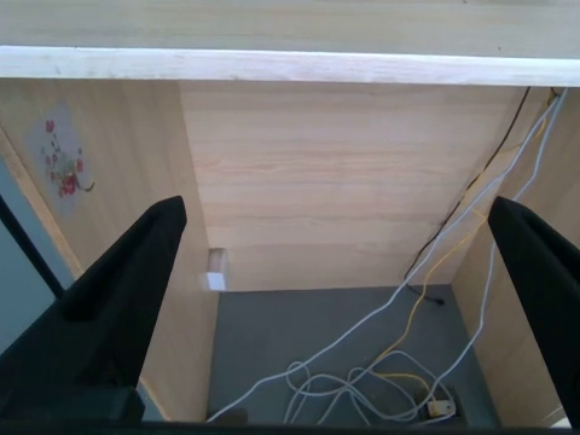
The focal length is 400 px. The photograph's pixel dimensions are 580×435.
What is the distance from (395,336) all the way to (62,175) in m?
1.009

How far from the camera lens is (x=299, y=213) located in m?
1.012

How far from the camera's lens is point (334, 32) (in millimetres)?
252

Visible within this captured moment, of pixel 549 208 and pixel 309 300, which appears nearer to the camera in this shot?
pixel 549 208

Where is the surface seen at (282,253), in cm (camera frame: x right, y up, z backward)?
(-1.7, -10.1, -111.2)

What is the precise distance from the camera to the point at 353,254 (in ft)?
3.731

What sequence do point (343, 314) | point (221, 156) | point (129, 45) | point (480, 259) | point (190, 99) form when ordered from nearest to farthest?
1. point (129, 45)
2. point (190, 99)
3. point (221, 156)
4. point (480, 259)
5. point (343, 314)

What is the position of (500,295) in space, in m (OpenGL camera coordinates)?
(0.534, -0.198, -0.991)

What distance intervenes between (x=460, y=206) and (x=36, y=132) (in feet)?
3.070

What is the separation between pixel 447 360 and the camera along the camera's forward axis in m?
1.098

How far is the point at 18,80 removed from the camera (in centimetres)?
29.7

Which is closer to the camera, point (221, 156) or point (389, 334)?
point (221, 156)

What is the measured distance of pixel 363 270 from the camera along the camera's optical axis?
1.193 m

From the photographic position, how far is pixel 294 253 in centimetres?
111.6

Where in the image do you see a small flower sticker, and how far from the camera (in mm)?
(63, 163), 351 mm

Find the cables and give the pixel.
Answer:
(416,359)

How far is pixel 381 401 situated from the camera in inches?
40.71

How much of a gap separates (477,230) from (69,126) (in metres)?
1.008
